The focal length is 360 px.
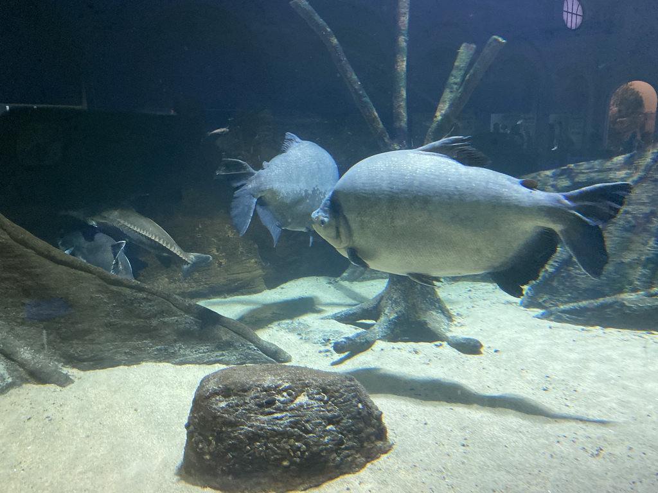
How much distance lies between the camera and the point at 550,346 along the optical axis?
10.7ft

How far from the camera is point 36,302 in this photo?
8.62ft

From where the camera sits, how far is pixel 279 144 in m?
5.57

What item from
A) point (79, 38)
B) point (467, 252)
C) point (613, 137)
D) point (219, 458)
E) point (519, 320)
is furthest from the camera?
point (613, 137)

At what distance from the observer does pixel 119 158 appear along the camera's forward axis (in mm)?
4699

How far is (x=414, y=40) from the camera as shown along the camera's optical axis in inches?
332

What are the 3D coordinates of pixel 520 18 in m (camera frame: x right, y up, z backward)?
(4.72, 5.62, -8.90)

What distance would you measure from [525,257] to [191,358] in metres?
2.57

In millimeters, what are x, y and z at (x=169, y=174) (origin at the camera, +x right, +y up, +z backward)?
(-2252, 1020, -5098)

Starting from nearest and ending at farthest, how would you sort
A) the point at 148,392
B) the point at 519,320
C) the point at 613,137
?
the point at 148,392 < the point at 519,320 < the point at 613,137

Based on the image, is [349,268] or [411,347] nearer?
[411,347]

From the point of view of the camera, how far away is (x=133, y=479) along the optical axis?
1741 millimetres

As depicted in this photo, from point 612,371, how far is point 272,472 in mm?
2672

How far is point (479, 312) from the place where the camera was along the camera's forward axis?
173 inches

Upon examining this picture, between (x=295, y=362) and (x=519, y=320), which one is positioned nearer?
(x=295, y=362)

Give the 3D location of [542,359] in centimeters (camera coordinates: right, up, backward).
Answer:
(178, -95, -302)

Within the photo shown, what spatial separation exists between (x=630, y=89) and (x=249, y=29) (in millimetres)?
8195

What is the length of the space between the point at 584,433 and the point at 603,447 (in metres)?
0.14

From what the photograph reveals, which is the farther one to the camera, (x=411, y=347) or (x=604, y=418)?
(x=411, y=347)

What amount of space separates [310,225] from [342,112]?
4149 mm

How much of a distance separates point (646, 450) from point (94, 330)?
3532 mm

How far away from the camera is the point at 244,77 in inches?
283

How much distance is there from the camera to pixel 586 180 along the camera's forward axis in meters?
5.28
